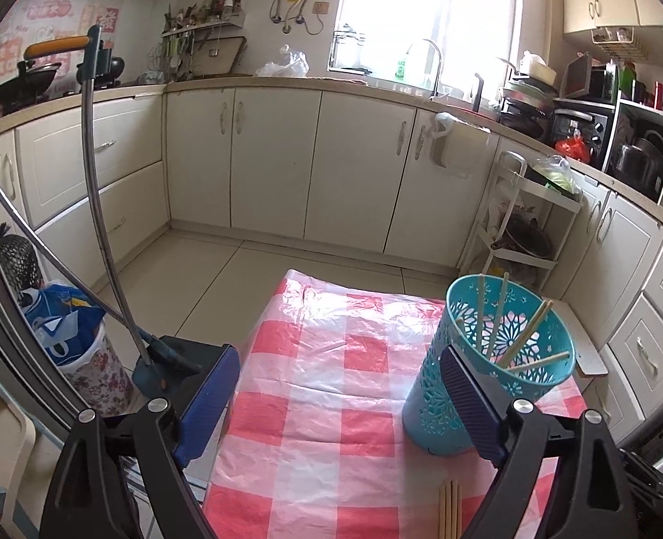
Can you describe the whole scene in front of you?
I'm in a kitchen with cream cabinets running around the walls and a bright window above the counter. In front of me is a surface covered with a red and white checked cloth, with a teal openwork basket holding some sticks and a few more sticks lying on the cloth. A slim white trolley stands to the right, and a long-handled dustpan and a bin are to the left.
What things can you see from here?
I can see a teal basket, wooden sticks, a checked cloth, cream cabinets, a faucet, a window, a white trolley, pans, a cutting board, a bin with a blue and white bag, and a long-handled dustpan.
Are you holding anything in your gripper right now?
No, the gripper's jaws are open and nothing is held between them.
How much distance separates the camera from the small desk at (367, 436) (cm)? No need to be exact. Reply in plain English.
It's roughly 25 centimeters from the lens.
